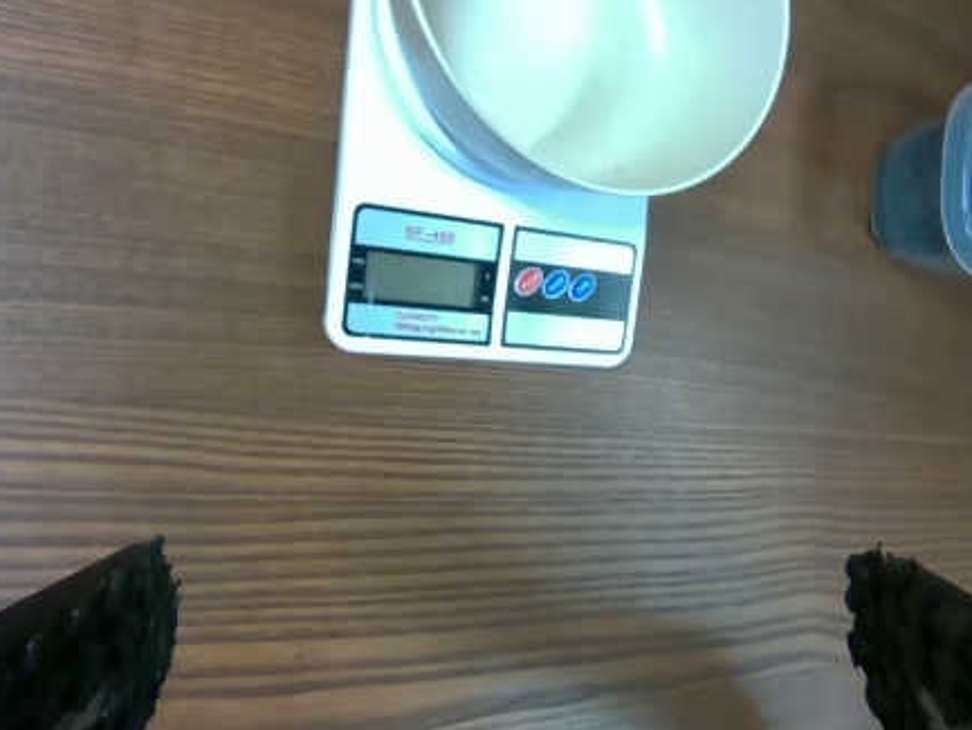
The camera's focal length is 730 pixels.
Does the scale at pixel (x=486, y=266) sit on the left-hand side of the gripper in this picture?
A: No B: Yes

B

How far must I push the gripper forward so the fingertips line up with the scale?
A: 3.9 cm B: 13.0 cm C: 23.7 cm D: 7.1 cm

C

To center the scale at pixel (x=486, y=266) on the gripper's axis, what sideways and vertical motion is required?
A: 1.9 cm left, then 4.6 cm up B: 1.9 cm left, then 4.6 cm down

B

